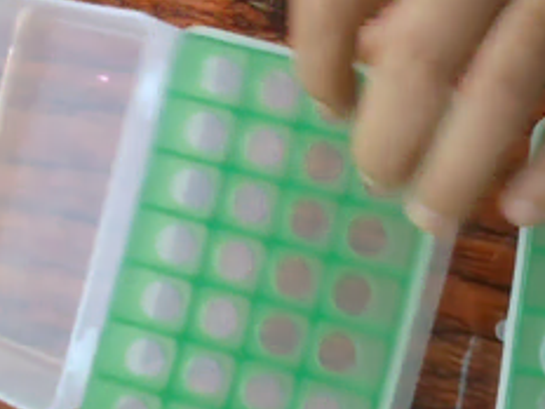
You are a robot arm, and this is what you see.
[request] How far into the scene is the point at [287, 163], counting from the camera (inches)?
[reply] 12.0 in
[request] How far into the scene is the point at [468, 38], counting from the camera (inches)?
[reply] 9.6 in
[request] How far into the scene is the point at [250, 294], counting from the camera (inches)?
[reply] 12.1 in
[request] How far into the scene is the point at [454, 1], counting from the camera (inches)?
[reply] 9.5 in
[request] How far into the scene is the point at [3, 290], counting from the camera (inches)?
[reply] 16.4 in
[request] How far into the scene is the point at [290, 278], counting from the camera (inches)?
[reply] 12.0 in
